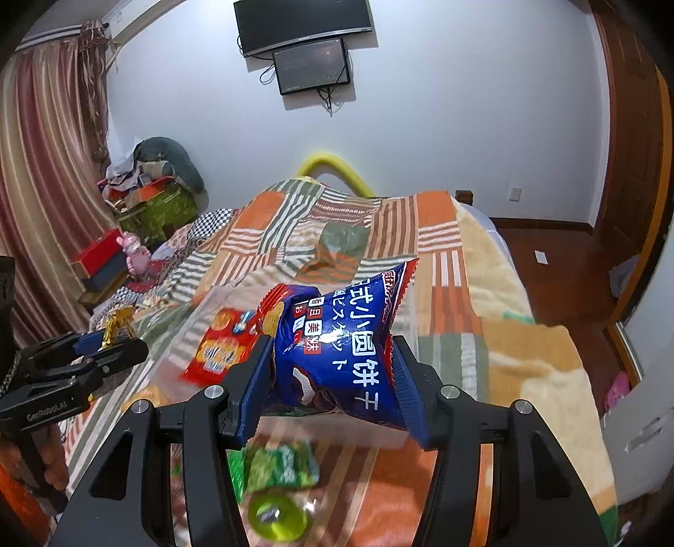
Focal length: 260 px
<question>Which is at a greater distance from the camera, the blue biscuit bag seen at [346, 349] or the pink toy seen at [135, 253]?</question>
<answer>The pink toy</answer>
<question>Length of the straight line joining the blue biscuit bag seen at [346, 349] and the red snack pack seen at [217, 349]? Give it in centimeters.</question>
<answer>20.8 centimeters</answer>
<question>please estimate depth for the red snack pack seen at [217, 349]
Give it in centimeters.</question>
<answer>26.3 centimeters</answer>
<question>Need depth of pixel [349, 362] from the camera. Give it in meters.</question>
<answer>0.106 meters</answer>
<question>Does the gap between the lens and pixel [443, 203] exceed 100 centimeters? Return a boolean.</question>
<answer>False</answer>
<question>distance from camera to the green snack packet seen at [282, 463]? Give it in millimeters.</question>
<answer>173 millimeters</answer>
